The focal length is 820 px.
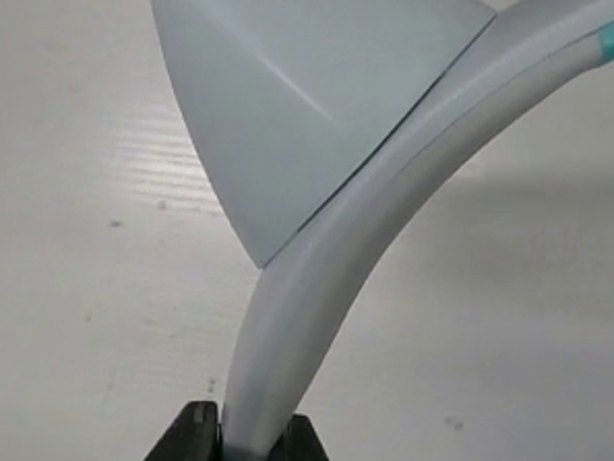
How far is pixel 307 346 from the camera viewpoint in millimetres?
123

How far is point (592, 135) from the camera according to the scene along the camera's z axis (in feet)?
1.20

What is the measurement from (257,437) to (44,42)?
0.33 m

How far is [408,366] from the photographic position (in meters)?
0.38

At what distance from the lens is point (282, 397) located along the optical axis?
0.411ft

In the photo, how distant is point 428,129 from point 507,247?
0.27 metres

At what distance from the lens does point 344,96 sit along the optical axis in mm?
114

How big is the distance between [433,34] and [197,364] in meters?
0.30

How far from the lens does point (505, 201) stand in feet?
1.22

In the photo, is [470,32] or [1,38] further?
[1,38]

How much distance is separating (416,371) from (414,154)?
0.28 meters

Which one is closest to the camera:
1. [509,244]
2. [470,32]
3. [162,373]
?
[470,32]

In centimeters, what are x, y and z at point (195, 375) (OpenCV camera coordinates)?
(-5.5, 7.1, 39.4)

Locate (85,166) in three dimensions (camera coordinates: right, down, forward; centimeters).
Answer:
(-10.9, -3.1, 40.4)

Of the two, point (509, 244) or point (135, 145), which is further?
point (135, 145)

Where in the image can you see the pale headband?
[333,275]

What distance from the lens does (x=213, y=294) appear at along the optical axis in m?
0.39

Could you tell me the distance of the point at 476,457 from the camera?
14.60 inches
